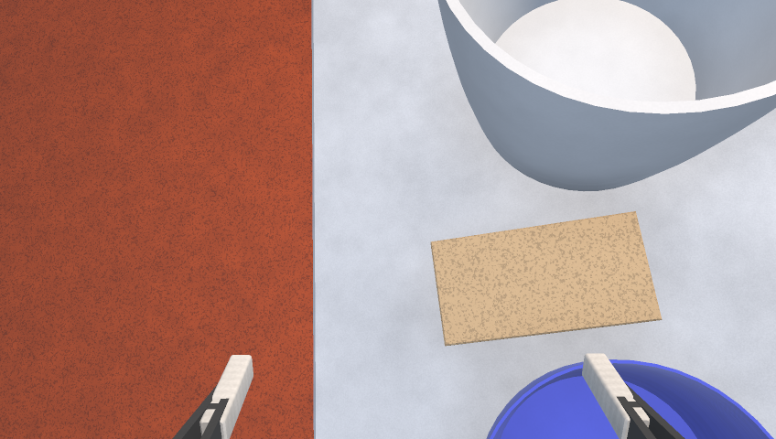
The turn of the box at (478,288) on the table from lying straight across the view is 7 degrees.
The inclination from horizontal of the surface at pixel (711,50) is 80 degrees.
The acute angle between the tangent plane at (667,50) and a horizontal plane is 0 degrees.
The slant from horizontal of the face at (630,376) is 75 degrees.
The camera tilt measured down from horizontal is 73 degrees.
